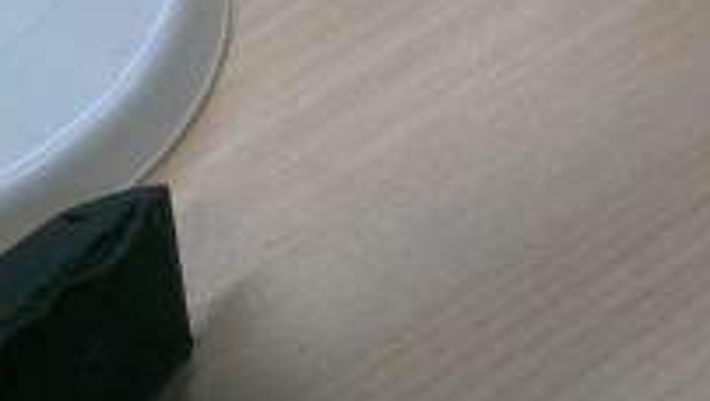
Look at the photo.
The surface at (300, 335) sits 4.0 in from the camera.
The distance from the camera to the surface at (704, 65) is 4.3 in.
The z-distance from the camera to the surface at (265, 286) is 4.2 in.
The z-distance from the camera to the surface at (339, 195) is 4.3 in.
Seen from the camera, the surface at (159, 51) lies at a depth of 4.3 in.
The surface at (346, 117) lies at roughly 4.5 in from the camera.
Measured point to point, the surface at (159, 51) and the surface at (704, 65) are 3.1 in apart.
